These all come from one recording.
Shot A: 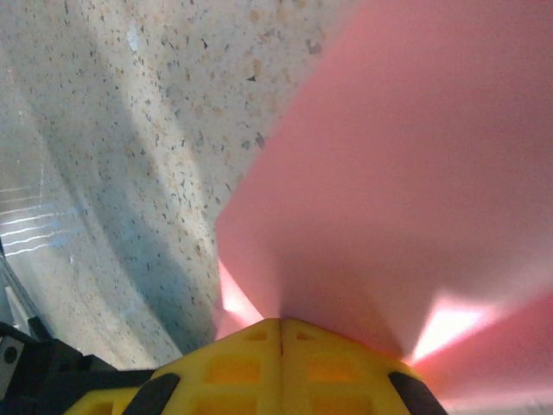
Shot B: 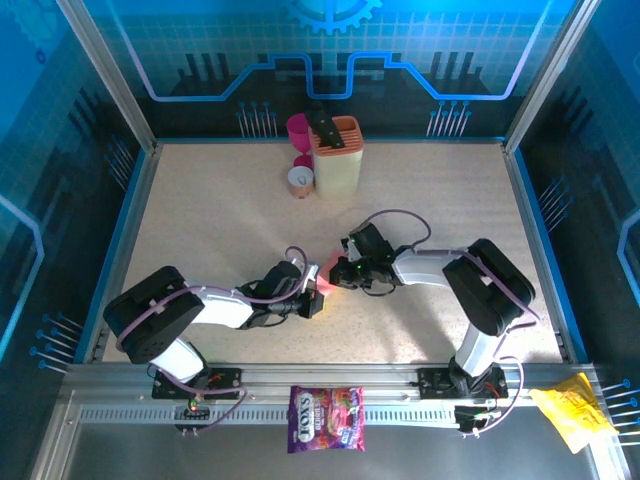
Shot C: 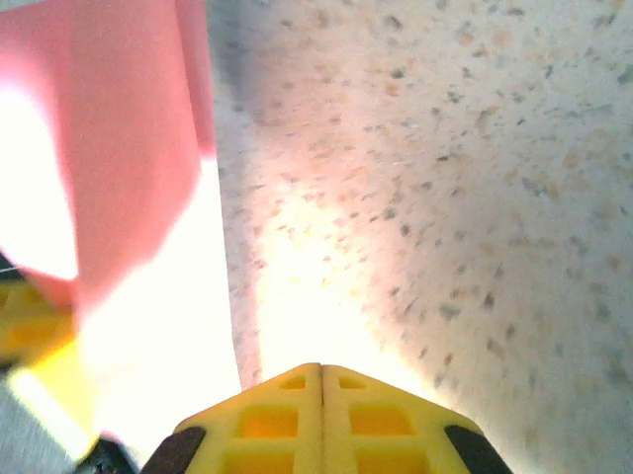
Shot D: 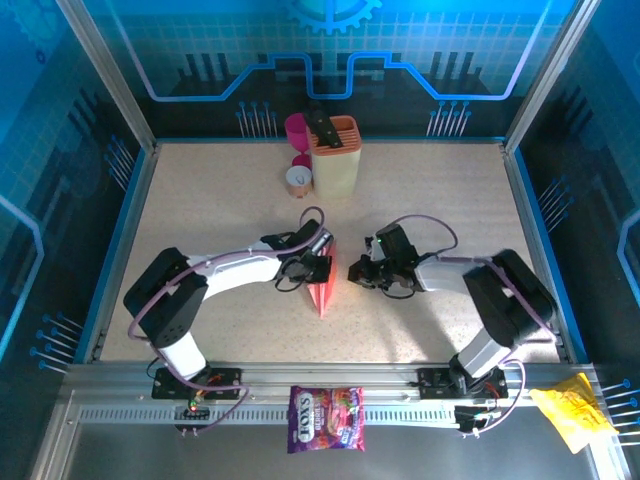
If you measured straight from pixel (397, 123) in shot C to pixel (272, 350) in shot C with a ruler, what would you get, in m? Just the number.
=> 0.090
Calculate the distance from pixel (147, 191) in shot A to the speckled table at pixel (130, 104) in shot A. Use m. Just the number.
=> 0.035
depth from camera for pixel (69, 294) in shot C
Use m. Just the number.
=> 0.114
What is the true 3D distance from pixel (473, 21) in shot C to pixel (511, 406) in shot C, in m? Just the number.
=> 0.078
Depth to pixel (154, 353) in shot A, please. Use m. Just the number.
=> 0.174
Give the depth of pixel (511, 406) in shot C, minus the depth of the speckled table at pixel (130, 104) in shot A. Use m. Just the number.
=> -0.050
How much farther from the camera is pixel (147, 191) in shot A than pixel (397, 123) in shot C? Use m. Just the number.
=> 0.052
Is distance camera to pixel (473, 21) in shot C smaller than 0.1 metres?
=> yes
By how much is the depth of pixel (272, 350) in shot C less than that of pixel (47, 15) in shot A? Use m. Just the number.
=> 0.033
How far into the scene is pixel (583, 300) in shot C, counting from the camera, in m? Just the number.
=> 0.069
